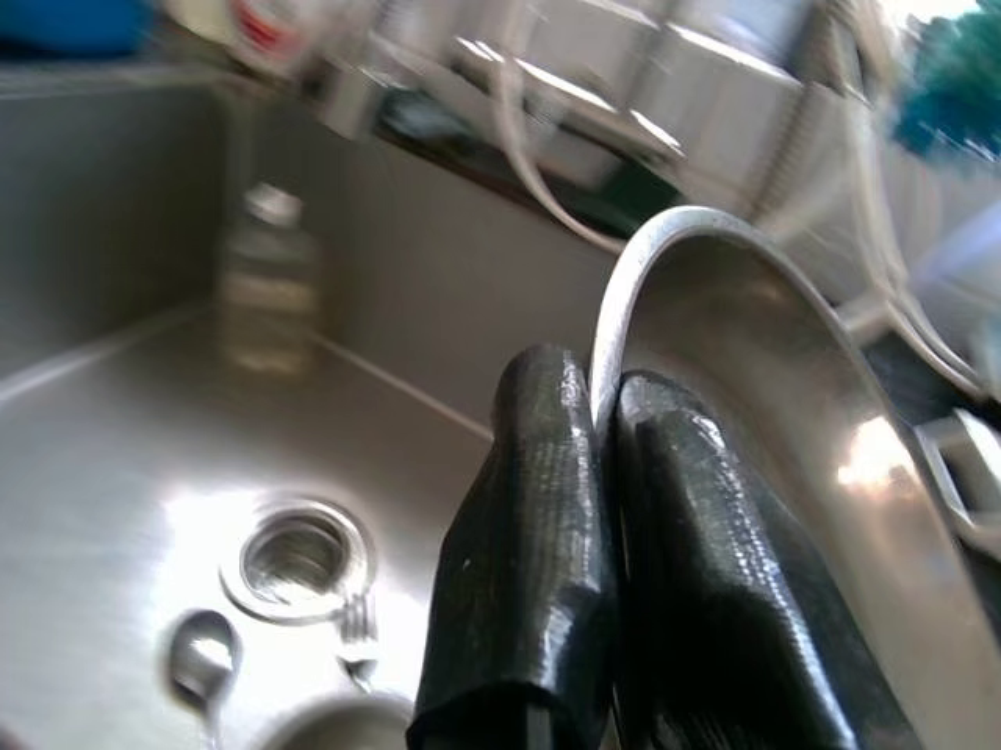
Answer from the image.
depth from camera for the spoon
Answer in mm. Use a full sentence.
From the viewpoint of this photo, the spoon is 384 mm away.
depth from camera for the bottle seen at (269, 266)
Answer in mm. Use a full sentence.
From the viewpoint of this photo, the bottle seen at (269, 266) is 517 mm away.
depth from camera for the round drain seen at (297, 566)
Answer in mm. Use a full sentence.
From the viewpoint of this photo, the round drain seen at (297, 566) is 452 mm away.
